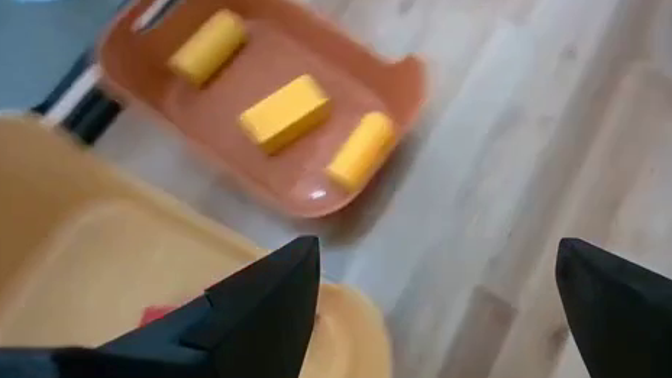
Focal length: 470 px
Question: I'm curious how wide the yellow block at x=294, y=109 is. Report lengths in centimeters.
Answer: 3.8

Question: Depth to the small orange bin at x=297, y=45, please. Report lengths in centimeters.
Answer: 39.9

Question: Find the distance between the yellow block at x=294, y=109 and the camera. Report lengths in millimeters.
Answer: 360

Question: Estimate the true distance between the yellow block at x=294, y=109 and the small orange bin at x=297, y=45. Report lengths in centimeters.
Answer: 7.2

